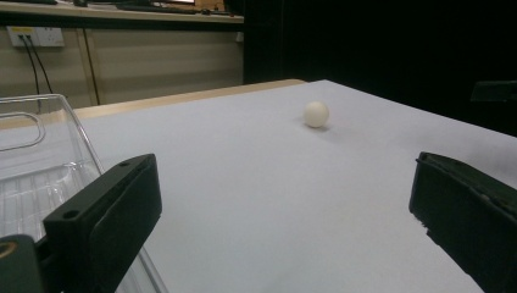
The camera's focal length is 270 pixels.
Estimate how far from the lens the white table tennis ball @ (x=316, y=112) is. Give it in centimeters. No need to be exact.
40 cm.

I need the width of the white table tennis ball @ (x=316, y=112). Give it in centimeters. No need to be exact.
4 cm.

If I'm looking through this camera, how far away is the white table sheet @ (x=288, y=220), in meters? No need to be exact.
0.23 m.

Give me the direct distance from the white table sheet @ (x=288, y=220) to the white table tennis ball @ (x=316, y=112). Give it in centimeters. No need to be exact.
21 cm.

